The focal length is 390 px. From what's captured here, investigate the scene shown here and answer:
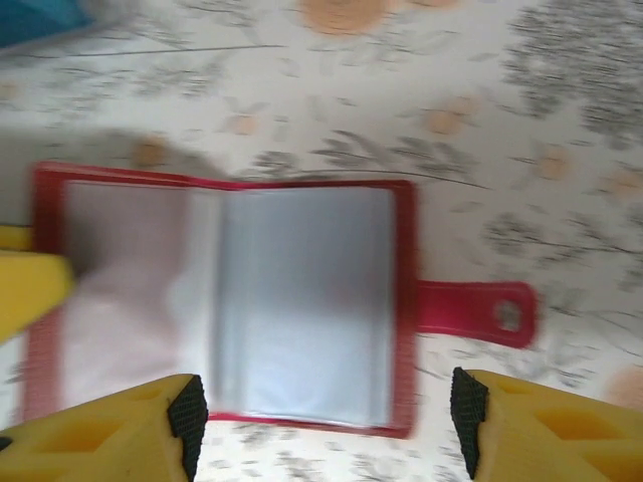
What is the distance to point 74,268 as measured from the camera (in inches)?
6.07

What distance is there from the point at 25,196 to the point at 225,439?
0.156 m

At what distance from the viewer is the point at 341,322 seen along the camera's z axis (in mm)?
162

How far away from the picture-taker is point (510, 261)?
0.159 meters

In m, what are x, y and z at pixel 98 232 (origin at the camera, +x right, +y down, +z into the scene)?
(-0.091, -0.003, 0.157)

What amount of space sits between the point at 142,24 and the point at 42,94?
64mm

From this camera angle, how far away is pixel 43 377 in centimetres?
15.0

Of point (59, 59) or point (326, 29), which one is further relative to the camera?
point (59, 59)

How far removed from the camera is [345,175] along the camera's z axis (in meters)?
0.173

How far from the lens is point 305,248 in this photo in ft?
0.559

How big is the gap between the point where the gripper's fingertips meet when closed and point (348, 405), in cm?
6.9

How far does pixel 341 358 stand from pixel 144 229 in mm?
96

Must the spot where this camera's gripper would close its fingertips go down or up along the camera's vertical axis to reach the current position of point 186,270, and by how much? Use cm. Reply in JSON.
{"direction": "up", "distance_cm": 2.3}

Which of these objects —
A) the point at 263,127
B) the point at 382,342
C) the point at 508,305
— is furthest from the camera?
the point at 263,127

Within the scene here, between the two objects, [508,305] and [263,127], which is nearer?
[508,305]

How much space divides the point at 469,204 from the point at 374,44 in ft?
0.275

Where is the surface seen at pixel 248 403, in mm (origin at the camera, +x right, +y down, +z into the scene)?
(-31, 67, 161)

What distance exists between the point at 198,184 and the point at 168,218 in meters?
0.020

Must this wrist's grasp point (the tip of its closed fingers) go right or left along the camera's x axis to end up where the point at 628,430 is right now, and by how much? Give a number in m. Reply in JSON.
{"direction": "right", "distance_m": 0.048}

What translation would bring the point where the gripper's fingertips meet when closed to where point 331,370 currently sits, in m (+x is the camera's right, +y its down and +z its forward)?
(0.001, 0.016, 0.064)

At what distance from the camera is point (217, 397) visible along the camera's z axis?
16.2 centimetres

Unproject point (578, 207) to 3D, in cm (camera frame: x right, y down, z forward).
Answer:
(10.3, -1.4, 15.8)

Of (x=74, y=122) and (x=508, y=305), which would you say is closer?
(x=508, y=305)

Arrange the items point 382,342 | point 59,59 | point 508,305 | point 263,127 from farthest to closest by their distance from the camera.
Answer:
point 59,59 > point 263,127 > point 382,342 > point 508,305

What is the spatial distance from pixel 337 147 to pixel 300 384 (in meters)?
0.102

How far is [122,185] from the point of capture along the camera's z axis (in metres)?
0.159

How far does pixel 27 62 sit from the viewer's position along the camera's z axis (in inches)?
8.01
